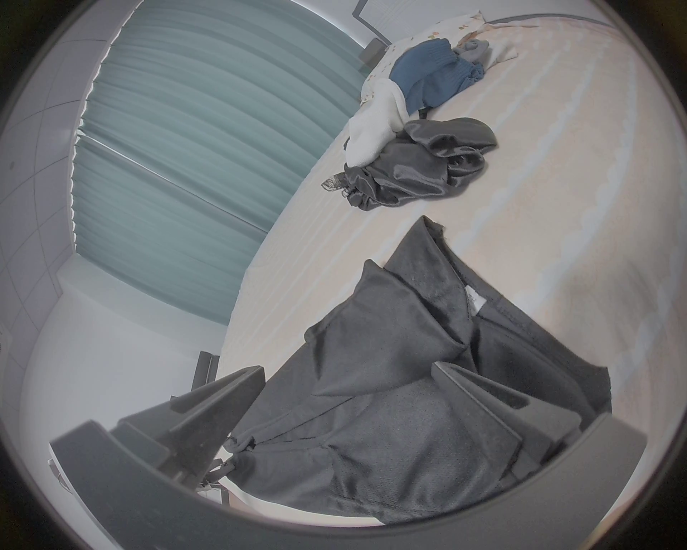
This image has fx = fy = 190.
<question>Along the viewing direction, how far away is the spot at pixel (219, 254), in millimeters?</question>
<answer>1657 millimeters</answer>
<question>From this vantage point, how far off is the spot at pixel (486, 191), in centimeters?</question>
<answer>14.0 centimeters</answer>
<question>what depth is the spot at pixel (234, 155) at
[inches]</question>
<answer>46.5 inches</answer>
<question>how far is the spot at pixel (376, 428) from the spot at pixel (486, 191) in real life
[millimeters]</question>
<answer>231 millimeters</answer>
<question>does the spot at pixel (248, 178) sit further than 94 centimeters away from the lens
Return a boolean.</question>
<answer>True</answer>
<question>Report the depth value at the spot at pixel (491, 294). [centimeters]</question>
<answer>10.8 centimeters</answer>
